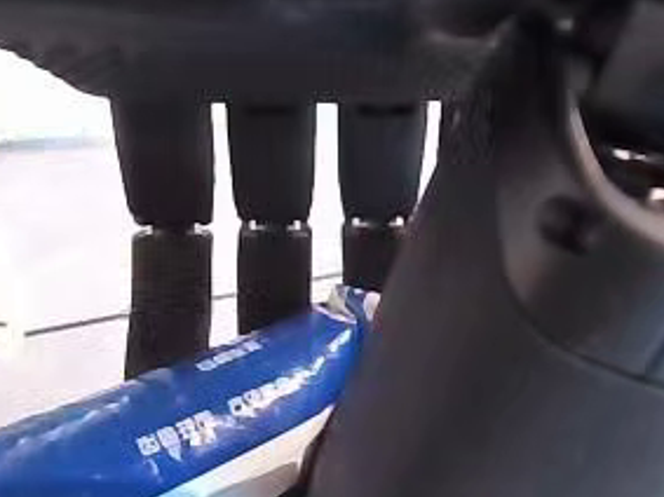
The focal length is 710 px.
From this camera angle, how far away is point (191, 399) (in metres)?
0.098

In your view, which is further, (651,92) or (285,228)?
(285,228)

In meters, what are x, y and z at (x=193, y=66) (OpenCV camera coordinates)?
(-0.014, -0.018, 0.072)

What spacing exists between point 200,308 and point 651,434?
99 millimetres

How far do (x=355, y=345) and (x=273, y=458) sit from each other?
26 millimetres

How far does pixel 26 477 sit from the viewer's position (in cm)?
8.5

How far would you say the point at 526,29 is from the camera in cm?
5.5

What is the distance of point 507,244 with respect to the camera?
0.180ft

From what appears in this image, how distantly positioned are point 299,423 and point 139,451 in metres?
0.023

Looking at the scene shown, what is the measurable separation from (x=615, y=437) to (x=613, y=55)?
30 millimetres

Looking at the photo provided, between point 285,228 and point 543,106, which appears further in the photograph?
point 285,228

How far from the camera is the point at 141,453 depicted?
92mm

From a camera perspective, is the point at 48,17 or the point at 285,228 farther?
the point at 285,228

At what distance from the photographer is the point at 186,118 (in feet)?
0.422

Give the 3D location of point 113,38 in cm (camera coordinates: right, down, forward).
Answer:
(-1.8, -1.7, 6.0)

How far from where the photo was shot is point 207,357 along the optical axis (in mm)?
105

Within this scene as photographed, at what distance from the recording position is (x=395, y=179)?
133 mm

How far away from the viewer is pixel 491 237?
0.056m

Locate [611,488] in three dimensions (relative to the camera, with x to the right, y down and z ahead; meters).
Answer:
(0.025, 0.021, 0.061)
